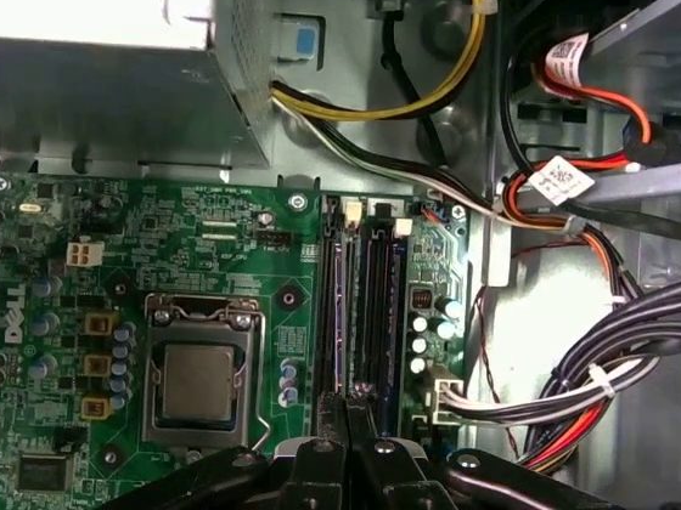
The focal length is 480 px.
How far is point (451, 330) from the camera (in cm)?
21.1
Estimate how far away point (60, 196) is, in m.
0.214
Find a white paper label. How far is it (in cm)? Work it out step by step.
Pixel: (557, 181)
Edge pixels: (545, 165), (576, 196)
Size in pixels = sqrt((576 - 545)^2 + (196 - 165)^2) = 44 px
Physical size ≈ 1.4 cm
Depth = focal length * physical size / size in pixels = 480 * 1.4 / 44 = 15.3 cm
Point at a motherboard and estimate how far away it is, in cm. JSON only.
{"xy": [128, 328], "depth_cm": 20.9}
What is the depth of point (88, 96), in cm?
10.9
